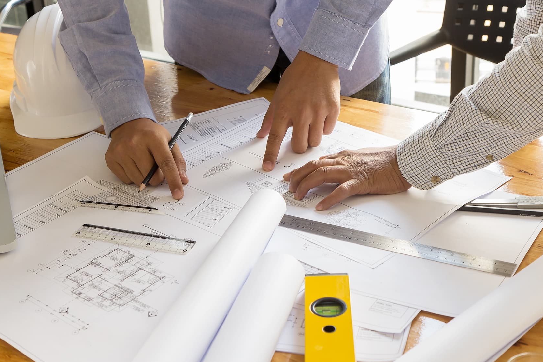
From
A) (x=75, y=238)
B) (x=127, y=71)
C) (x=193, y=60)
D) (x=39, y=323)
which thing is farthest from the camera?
(x=193, y=60)

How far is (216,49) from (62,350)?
0.94 m

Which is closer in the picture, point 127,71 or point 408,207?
point 408,207

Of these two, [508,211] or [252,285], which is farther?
[508,211]

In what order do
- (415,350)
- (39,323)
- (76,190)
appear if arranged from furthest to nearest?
(76,190)
(39,323)
(415,350)

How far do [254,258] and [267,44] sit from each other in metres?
0.77

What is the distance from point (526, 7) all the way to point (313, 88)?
479 mm

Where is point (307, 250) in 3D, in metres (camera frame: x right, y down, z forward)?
(0.05, 0.10, 0.74)

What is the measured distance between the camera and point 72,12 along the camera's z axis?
1.09 m

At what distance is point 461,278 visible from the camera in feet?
2.26

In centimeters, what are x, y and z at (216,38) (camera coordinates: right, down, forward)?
(-15, -38, 132)

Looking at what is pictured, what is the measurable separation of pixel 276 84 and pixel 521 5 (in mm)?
769

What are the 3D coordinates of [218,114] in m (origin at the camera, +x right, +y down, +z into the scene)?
(-0.13, -0.16, 1.22)

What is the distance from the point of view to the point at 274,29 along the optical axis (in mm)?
1229

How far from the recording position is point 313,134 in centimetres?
105

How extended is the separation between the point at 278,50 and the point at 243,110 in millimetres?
193

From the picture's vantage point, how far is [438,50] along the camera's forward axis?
241 cm

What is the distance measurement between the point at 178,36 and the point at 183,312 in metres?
1.00

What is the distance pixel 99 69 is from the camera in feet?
3.55

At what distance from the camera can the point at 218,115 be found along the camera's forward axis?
1.21 metres

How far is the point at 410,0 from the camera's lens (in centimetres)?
277

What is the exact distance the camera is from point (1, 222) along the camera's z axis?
0.80m

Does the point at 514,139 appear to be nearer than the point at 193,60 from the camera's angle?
Yes
